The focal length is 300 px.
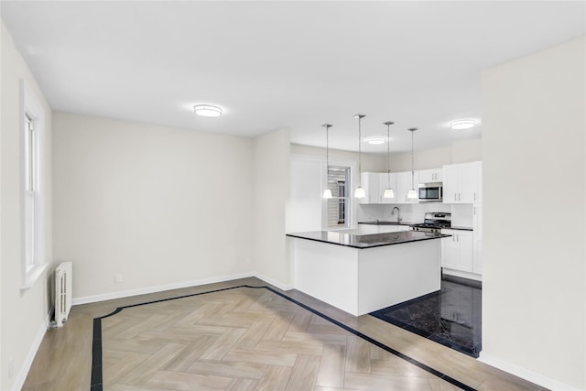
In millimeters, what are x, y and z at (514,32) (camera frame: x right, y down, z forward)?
(1523, -1122, 2080)

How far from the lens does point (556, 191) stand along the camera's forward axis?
7.36ft

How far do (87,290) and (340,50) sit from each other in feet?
14.4

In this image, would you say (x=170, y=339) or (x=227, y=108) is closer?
(x=170, y=339)

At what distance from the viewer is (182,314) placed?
3758 mm

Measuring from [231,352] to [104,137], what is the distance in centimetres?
340

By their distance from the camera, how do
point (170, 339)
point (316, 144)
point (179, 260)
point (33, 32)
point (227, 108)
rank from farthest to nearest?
point (316, 144) → point (179, 260) → point (227, 108) → point (170, 339) → point (33, 32)

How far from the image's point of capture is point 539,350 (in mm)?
2314

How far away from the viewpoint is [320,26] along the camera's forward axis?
2023 mm

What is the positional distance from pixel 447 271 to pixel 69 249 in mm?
6269

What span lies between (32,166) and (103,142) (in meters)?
1.16

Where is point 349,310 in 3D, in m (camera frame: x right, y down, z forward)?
(0.71, 1.46, 3.81)

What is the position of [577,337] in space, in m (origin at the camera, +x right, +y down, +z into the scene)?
(2.02, 1.01, 2.14)

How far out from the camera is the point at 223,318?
365cm

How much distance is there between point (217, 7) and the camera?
72.4 inches

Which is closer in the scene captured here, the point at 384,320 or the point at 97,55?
the point at 97,55

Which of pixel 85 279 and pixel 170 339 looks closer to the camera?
pixel 170 339

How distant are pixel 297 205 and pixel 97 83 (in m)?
4.01

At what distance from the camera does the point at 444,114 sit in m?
4.06

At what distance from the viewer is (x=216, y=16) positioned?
6.31 feet

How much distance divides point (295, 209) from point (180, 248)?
92.5 inches

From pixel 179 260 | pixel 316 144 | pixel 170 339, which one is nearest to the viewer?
pixel 170 339

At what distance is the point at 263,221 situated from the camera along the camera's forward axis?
5.32 meters
